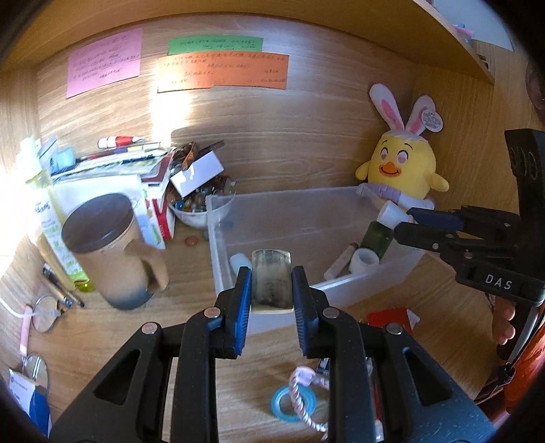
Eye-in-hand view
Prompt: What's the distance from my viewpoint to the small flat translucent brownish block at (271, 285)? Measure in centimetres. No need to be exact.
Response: around 11 centimeters

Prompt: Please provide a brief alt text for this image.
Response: Robot grippers above a cluttered wooden desk

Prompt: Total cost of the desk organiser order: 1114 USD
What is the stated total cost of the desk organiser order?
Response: 1114 USD

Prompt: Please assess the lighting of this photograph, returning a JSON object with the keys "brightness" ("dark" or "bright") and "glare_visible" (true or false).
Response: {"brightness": "bright", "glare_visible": true}

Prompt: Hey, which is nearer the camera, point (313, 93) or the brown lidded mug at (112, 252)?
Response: the brown lidded mug at (112, 252)

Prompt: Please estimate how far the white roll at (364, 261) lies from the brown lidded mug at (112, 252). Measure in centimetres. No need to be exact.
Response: around 29 centimeters

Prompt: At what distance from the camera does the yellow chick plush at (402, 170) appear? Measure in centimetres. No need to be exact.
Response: around 32 centimeters

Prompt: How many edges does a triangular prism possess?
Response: Nine edges

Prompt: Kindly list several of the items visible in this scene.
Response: Mug, bin, plush toy, sticky notes, bowl

